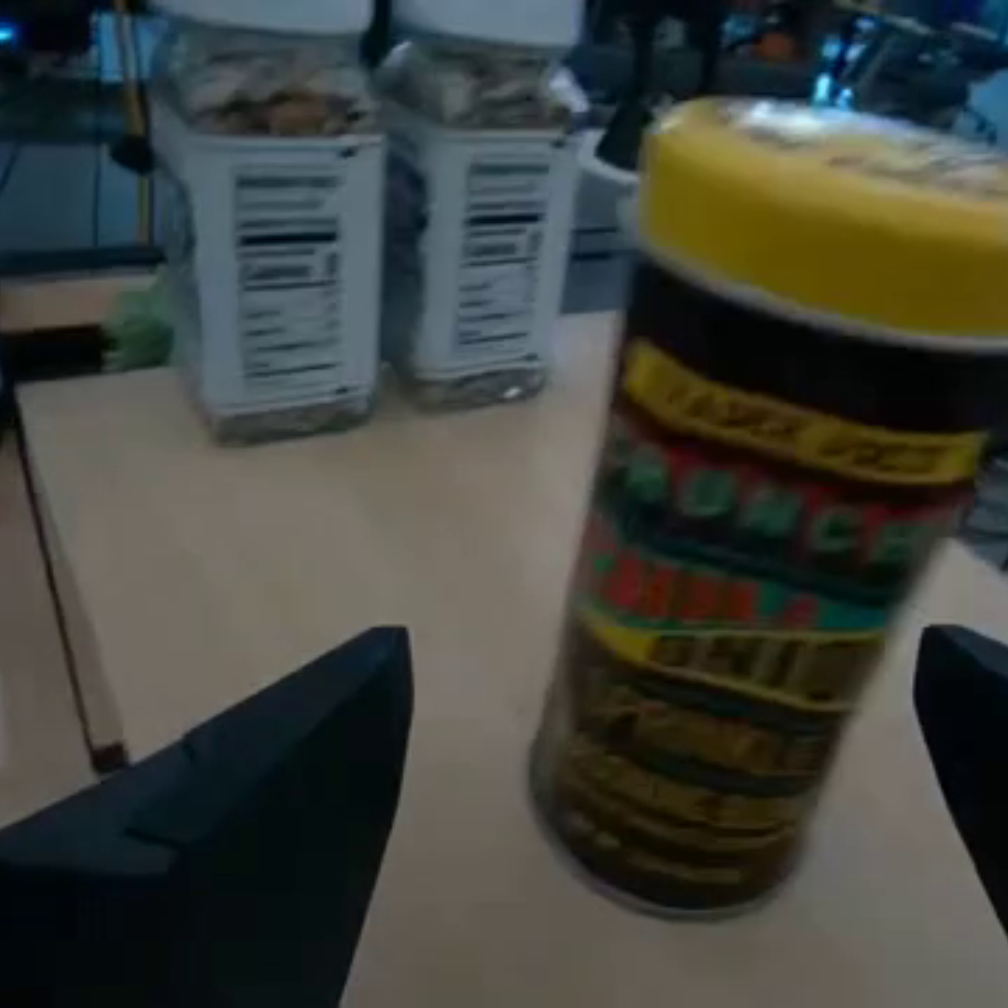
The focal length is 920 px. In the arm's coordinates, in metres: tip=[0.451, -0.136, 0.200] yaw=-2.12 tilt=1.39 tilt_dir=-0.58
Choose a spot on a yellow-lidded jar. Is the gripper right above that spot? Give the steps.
Yellow-lidded jar: at (799, 505)
Spot straight below the gripper: (603, 941)
Offset right in the image ≈ 0.012 m
Offset up in the image ≈ 0.006 m
Image right, in the arm's axes = (cos(yaw), sin(yaw)) = (cos(-2.12), sin(-2.12)) = (-0.522, -0.853)
Image up, in the arm's axes = (-sin(yaw), cos(yaw)) = (0.853, -0.522)
Move = offset right × image right + offset up × image up = 0.012 × (-0.522, -0.853) + 0.006 × (0.853, -0.522) = (-0.001, -0.013) m
New position = tip + move = (0.451, -0.136) + (-0.001, -0.013) = (0.450, -0.149) m
Length of the move = √((-0.001)² + (-0.013)²) = 0.013 m
Lined up (within 0.02 m)? 0.013 < 0.02, so yes
